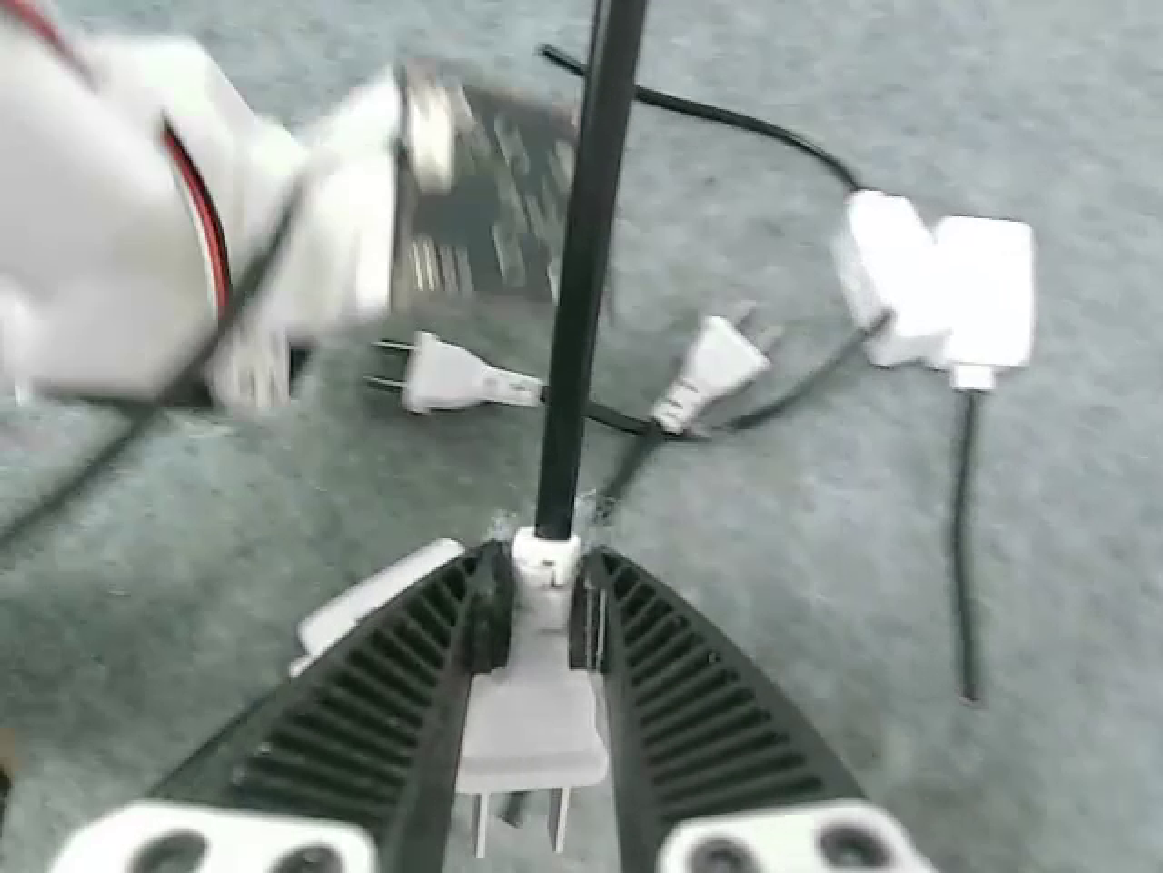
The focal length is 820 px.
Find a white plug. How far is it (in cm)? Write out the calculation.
Position in the image: (885, 250)
Endpoints: (873, 191), (907, 360)
Size in the image = √((907 - 873)² + (360 - 191)²) = 172 px
True size ≈ 5.7 cm
Depth = focal length · true size / size in the image = 820 · 5.7 / 172 = 27.2 cm
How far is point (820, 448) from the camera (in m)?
0.27
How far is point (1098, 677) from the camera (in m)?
0.26
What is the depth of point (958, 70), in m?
0.30
